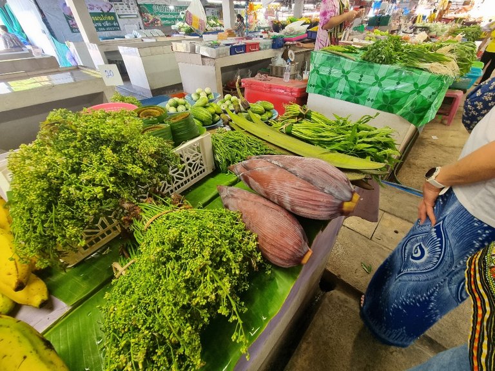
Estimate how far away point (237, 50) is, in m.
4.340
